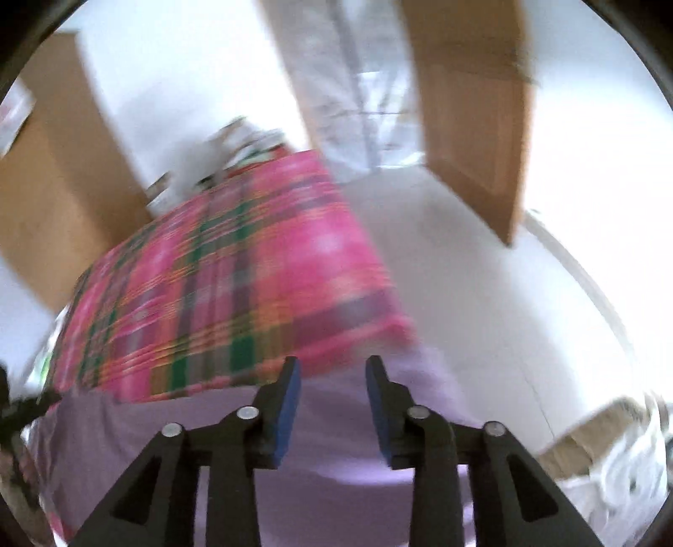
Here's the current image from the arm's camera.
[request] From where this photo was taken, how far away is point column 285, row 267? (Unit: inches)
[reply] 11.0 inches
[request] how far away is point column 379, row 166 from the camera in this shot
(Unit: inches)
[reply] 69.4 inches
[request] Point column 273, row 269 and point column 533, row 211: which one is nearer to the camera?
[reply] point column 273, row 269
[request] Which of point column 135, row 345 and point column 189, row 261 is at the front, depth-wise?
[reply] point column 135, row 345
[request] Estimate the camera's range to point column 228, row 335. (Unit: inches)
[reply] 9.3 inches
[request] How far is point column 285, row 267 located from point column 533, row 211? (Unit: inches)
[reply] 57.4 inches
